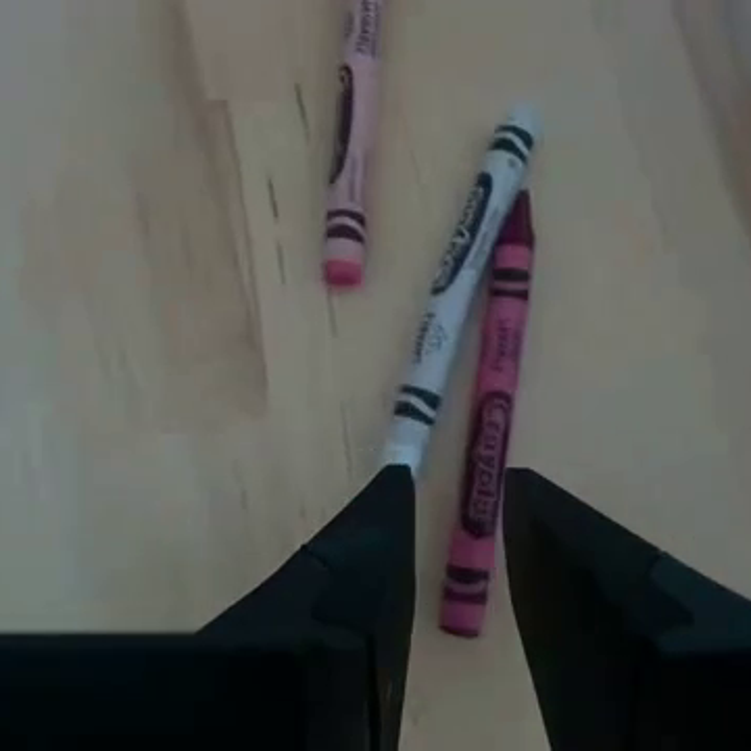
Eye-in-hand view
Input: Compute the lateral displacement of the pale pink crayon at pixel (345,155) from the center of the fingertips. In inches, please. A rough figure will do.
Output: 1 inch to the left
Input: Estimate the distance between the fingertips and the magenta crayon at pixel (489,451). In inches, please. A rough figure will do.
Output: ~1 inch
Input: The white crayon at pixel (455,282) closer than 3 inches to the fingertips? (Y/N)
Output: Y
Input: Quick check: fingertips to the pale pink crayon at pixel (345,155), along the approach axis, how far in inches? A rough figure will do.
Output: ~2 inches
Input: To aim straight at the pale pink crayon at pixel (345,155), how far up or down in the gripper's frame should the gripper travel in inches? A rough figure will do.
Output: 2 inches up
